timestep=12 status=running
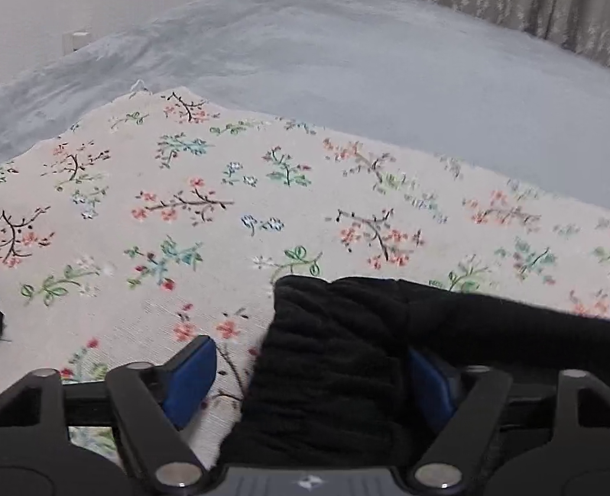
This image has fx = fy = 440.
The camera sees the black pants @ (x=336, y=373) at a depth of 13.6 cm.
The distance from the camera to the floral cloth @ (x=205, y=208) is 25.0 cm.
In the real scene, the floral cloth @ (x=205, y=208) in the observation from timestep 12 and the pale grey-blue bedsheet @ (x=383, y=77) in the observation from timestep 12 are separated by 31.1 cm, point to point.
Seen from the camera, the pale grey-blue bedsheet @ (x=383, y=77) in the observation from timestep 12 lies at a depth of 46.7 cm.
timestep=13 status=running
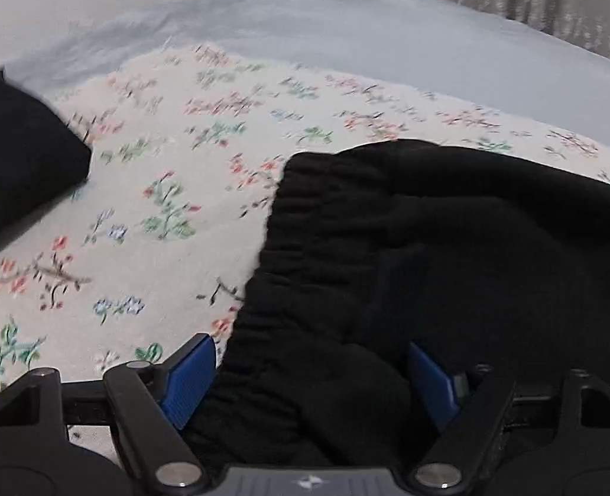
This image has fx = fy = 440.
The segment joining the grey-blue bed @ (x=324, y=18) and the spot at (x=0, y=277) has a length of 59.8 cm.
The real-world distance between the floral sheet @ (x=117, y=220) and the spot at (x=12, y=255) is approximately 6.2 cm.
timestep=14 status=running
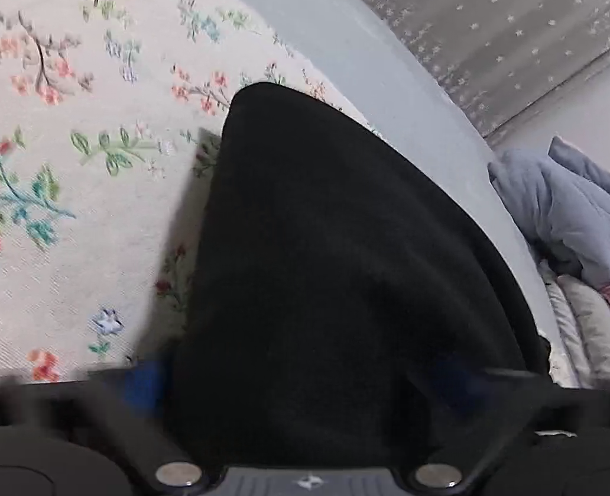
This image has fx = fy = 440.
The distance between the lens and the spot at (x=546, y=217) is 80.3 cm.
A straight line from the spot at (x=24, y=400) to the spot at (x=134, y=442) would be 3.0 cm long.
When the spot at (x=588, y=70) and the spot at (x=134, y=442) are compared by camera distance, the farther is the spot at (x=588, y=70).
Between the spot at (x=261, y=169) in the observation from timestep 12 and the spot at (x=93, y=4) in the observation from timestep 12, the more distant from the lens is the spot at (x=93, y=4) in the observation from timestep 12.
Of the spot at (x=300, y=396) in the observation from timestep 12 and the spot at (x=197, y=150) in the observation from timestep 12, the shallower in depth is the spot at (x=300, y=396) in the observation from timestep 12.
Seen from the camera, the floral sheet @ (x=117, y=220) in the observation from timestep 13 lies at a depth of 21.7 cm.
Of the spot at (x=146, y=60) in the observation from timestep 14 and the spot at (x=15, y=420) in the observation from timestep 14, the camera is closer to the spot at (x=15, y=420) in the observation from timestep 14.
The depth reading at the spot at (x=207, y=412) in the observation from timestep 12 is 16.0 cm.
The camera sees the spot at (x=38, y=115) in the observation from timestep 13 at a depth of 21.5 cm.
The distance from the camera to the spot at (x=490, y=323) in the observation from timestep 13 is 17.2 cm.
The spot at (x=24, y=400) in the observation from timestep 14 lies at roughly 7.4 cm from the camera.
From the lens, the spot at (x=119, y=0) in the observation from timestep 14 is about 20.5 cm away.
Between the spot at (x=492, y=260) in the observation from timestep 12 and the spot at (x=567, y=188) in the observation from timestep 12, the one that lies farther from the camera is the spot at (x=567, y=188) in the observation from timestep 12.
